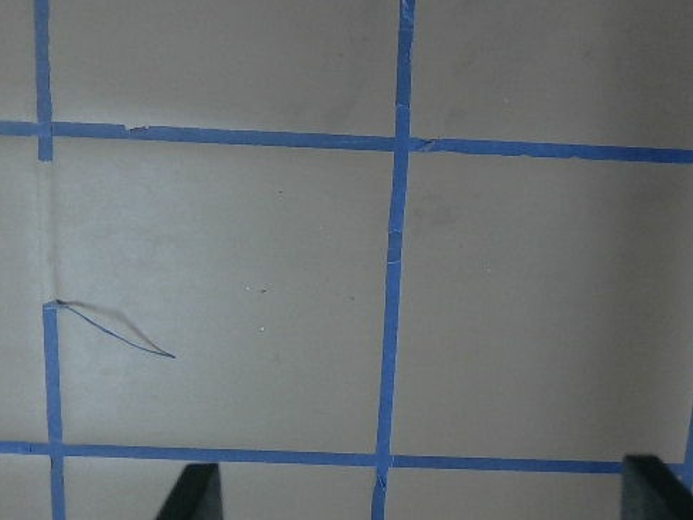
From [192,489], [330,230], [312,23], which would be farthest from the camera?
[330,230]

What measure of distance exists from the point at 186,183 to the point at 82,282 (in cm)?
10.5

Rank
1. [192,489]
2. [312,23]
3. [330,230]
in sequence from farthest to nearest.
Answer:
[330,230] → [312,23] → [192,489]

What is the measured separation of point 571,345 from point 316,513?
235 millimetres

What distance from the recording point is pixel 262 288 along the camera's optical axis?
0.48 meters

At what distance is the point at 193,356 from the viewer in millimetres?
494

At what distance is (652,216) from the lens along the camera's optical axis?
46.7 cm

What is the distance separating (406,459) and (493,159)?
0.778ft

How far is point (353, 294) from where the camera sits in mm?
482

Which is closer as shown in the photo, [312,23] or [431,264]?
[312,23]

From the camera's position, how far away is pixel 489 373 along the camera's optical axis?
1.622 feet

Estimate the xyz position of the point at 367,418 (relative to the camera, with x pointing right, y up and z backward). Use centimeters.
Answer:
(1.6, -12.0, -50.3)

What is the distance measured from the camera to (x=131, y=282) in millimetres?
482

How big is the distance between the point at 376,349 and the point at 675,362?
8.87 inches

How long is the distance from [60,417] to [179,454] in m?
0.09

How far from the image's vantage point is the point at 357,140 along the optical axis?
458 mm

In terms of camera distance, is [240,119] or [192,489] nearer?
[192,489]

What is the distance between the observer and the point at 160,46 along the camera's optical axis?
0.45 metres

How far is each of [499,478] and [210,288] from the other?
26.5 cm

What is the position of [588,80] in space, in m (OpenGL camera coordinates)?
(0.167, 0.124, -0.446)

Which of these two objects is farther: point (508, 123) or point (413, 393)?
point (413, 393)

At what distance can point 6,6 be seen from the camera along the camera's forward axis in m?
0.44

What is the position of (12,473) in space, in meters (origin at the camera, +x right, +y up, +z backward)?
(-0.254, -0.163, -0.515)
